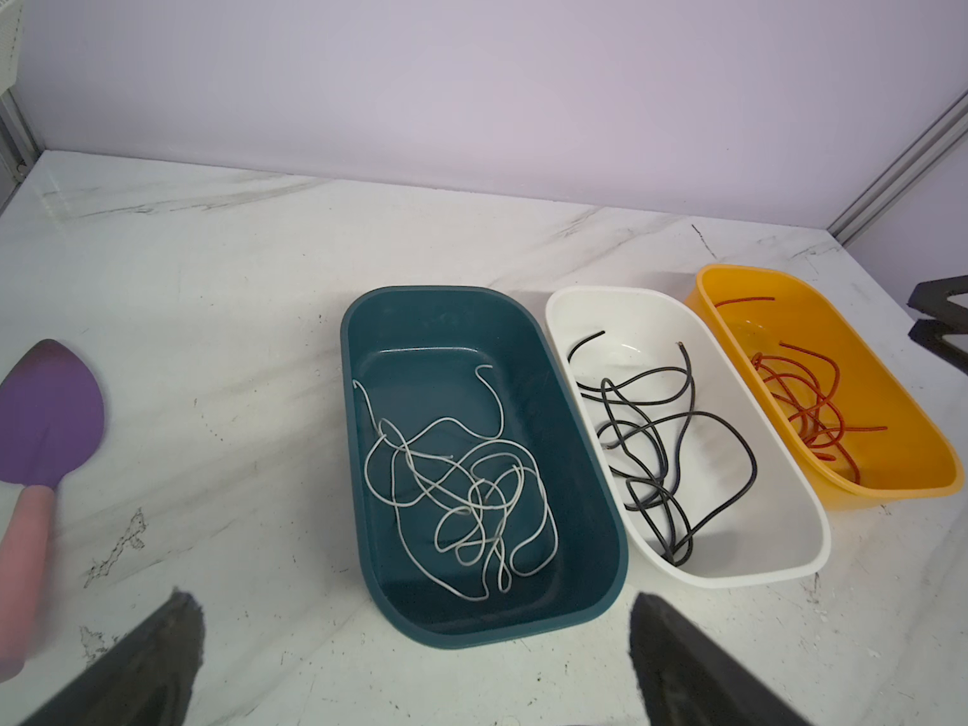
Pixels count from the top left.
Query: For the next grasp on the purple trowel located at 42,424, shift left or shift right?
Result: Left
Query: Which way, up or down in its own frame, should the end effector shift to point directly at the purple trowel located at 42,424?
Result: Down
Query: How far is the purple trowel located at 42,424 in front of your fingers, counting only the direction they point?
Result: Around 19.3 cm
